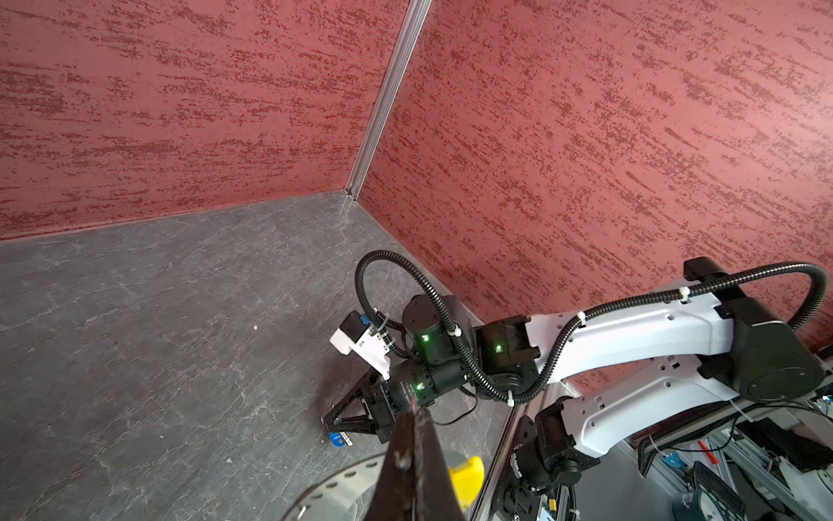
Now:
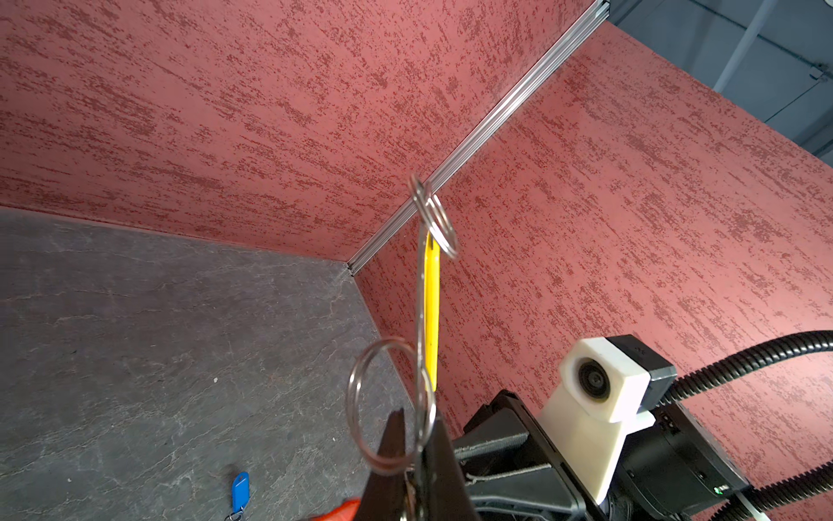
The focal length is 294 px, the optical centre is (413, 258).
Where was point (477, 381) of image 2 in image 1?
[507, 250]
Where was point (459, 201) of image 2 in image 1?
[434, 66]
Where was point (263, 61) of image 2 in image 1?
out of view
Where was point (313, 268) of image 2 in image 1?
[312, 204]
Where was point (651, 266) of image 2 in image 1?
[676, 38]
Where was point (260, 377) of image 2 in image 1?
[296, 313]
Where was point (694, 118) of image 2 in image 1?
out of view
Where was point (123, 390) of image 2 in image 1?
[174, 359]
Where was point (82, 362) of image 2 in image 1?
[126, 348]
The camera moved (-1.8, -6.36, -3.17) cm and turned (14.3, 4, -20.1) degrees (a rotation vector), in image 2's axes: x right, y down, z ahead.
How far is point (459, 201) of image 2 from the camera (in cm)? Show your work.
In image 1: (434, 66)
Lens distortion: small, but non-square pixels can throw off triangulation
Depth by eye ≈ 85.9 cm
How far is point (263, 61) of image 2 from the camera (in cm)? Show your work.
In image 1: out of view, so can't triangulate
Depth by eye ≈ 43.6 cm
